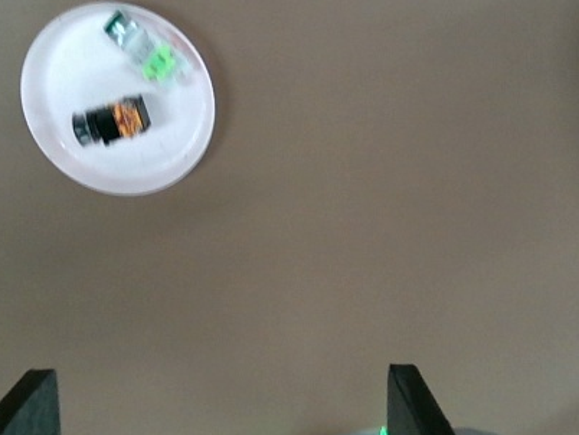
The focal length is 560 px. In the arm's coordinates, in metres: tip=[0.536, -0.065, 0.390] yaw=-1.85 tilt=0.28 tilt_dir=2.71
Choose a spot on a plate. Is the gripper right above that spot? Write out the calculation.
Plate: at (77, 71)
Where the gripper would land: (268, 83)
Offset right in the image: about -0.183 m
Offset up in the image: about 0.014 m
Image right, in the arm's axes = (cos(yaw), sin(yaw)) = (cos(-1.85), sin(-1.85)) = (-0.276, -0.961)
Image up, in the arm's axes = (-sin(yaw), cos(yaw)) = (0.961, -0.276)
Move = offset right * image right + offset up * image up = -0.183 * (-0.276, -0.961) + 0.014 * (0.961, -0.276) = (0.064, 0.172) m
New position = tip + move = (0.536, -0.065) + (0.064, 0.172) = (0.600, 0.107) m
Length of the move = sqrt(0.064^2 + 0.172^2) = 0.184 m
Lined up (within 0.02 m)? 0.184 >= 0.02, so no
